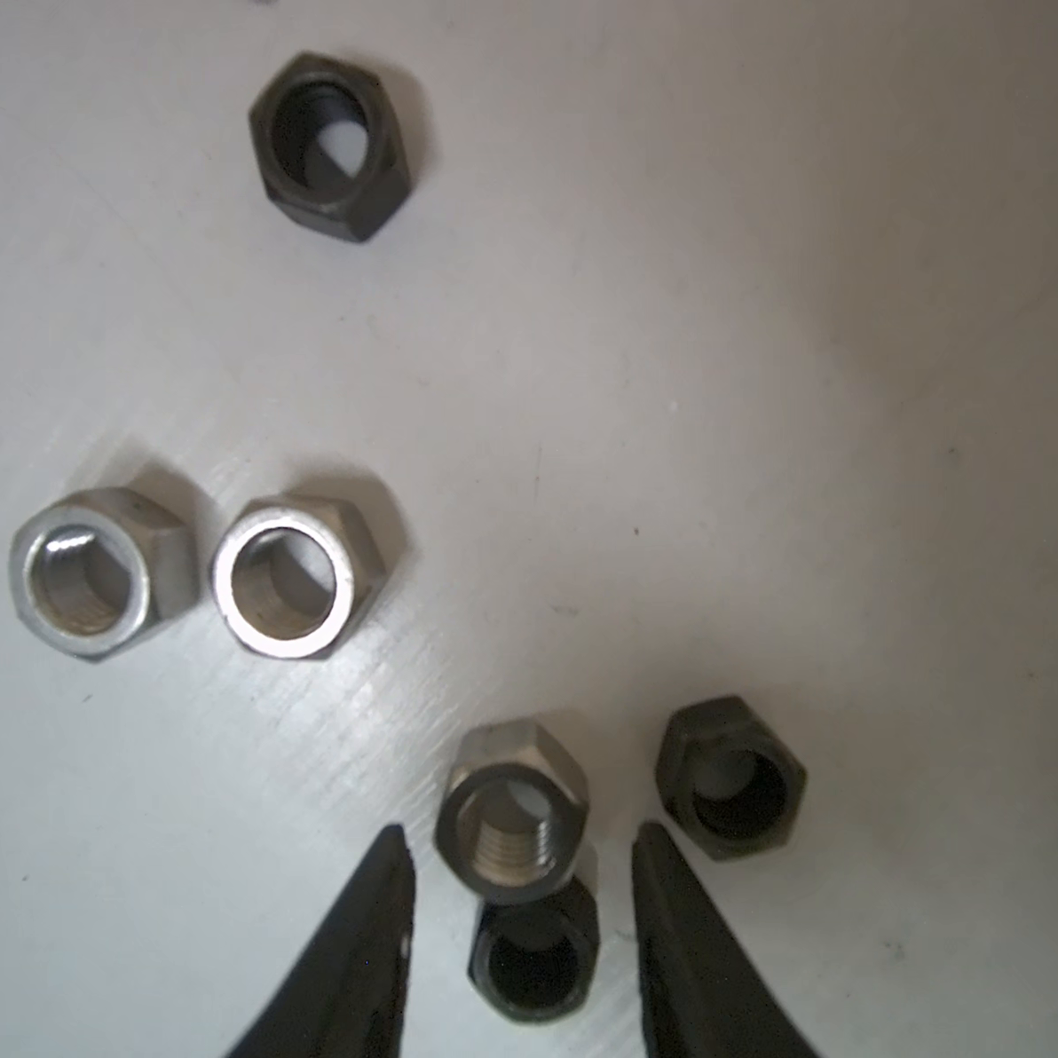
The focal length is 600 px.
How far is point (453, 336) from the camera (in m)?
0.099
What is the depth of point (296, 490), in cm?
10.3
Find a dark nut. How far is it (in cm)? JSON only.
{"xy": [730, 778], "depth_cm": 10.5}
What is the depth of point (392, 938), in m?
0.079
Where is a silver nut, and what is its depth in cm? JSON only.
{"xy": [104, 593], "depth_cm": 10.4}
